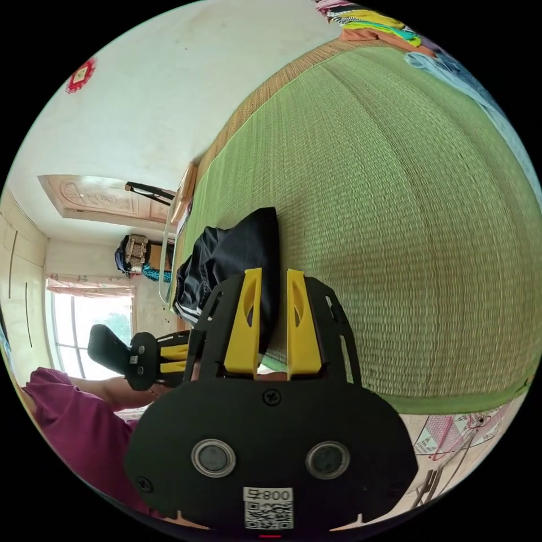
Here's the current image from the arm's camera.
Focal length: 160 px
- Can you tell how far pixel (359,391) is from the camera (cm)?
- 4.5 cm
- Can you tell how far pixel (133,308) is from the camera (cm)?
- 254.3 cm
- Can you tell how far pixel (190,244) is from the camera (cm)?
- 82.0 cm
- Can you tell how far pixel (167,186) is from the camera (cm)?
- 120.7 cm
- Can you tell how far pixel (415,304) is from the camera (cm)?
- 12.5 cm
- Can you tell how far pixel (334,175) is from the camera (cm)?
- 20.9 cm
